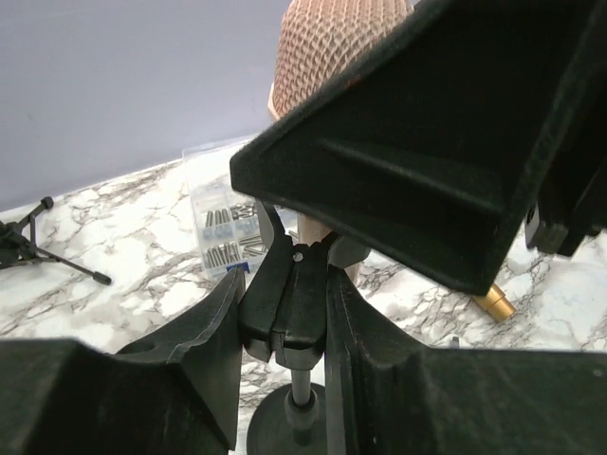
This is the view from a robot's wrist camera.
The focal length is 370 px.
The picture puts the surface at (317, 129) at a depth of 3.7 inches.
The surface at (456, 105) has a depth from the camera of 3.0 inches.
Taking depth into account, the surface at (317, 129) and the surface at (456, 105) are 1.3 inches apart.
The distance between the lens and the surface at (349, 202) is 4.1 inches.
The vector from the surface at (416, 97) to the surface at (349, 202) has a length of 1.4 inches.
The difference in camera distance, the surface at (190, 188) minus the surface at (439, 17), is 20.1 inches.
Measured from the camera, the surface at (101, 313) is 17.8 inches away.
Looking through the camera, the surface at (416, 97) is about 3.1 inches away.
